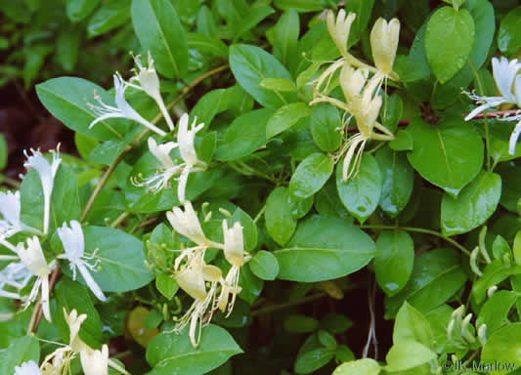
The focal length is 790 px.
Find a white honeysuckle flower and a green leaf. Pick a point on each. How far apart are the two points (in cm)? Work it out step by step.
White honeysuckle flower: pixel (198, 293), depth ≈ 33.8 cm
Green leaf: pixel (324, 250), depth ≈ 35.5 cm
Offset in the image plane ≈ 5.7 cm
Depth offset = 35.5 - 33.8 = 1.7 cm
Total distance = √(offset in the image plane² + depth offset²) = √(5.7² + 1.7²) = 5.9 cm
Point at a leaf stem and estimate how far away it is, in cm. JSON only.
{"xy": [419, 231], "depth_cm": 39.6}
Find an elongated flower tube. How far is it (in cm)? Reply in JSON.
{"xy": [236, 263], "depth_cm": 34.0}
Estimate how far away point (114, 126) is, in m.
0.42
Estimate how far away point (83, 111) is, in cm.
41.4
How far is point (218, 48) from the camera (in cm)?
43.4
